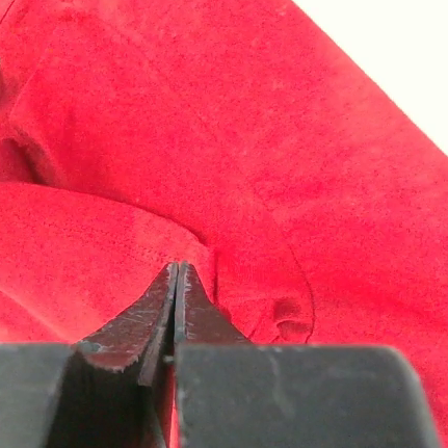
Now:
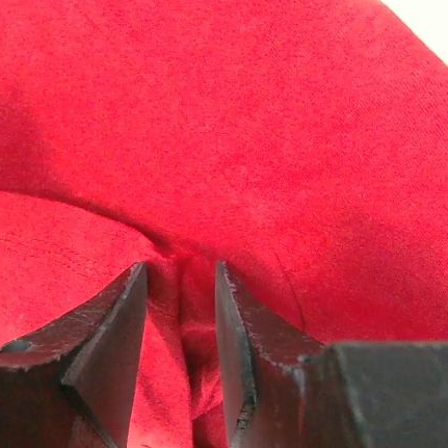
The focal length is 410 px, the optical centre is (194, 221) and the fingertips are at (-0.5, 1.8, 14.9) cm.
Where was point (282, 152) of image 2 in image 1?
[297, 172]
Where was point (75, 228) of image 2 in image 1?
[136, 224]
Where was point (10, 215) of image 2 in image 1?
[86, 213]
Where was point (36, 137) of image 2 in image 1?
[107, 154]
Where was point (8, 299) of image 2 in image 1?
[78, 279]
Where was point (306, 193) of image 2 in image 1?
[313, 202]
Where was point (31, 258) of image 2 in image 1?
[100, 246]
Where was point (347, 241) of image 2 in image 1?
[343, 236]
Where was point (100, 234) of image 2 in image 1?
[155, 229]
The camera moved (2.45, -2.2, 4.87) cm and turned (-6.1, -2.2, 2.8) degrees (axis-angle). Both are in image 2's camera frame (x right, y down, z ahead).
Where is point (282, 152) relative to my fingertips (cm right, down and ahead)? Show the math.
Match in image 1: (297, 172)
Lens distortion: small
Corrected for the turn = (297, 172) rotated by (6.1, 2.2, -2.8) degrees = (312, 121)
Parallax in y = 121 - 152 = -31 px
Pixels from centre = 121 - 221 = -100 px
Depth = (focal length * move down - pixels from centre * move ahead) / parallax = (410 * (-2.2) - (-100) * 4.87) / (-31) = (-902 - (-487)) / (-31) = -415 / (-31) = 13.4 cm
Right of the camera = (x - centre x) * depth / focal length = (282 - 194) * 13.4 / 410 = 2.9 cm
Down from the camera = (y - centre y) * depth / focal length = (152 - 221) * 13.4 / 410 = -2.3 cm
Offset = (right, down, depth) - fingertips = (2.9, -2.3, 13.4) - (-0.5, 1.8, 14.9) = (3.4, -4.1, -1.5) cm
Is that point where the fingertips would close? no
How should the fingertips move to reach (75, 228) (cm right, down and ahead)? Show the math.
Match in image 1: (136, 224)
Lens distortion: small
Corrected for the turn = (136, 224) rotated by (6.1, 2.2, -2.8) degrees = (151, 183)
Parallax in x = 151 - 75 = 76 px
Pixels from centre = 151 - 194 = -43 px
Depth = (focal length * move right - pixels from centre * move ahead) / parallax = (410 * 2.45 - (-43) * 4.87) / 76 = (1004.5 - (-209.41)) / 76 = 1213.91 / 76 = 16.0 cm
Right of the camera = (x - centre x) * depth / focal length = (75 - 194) * 16.0 / 410 = -4.6 cm
Down from the camera = (y - centre y) * depth / focal length = (228 - 221) * 16.0 / 410 = 0.3 cm
Offset = (right, down, depth) - fingertips = (-4.6, 0.3, 16.0) - (-0.5, 1.8, 14.9) = (-4.1, -1.5, 1.1) cm
Is that point where the fingertips would close? no
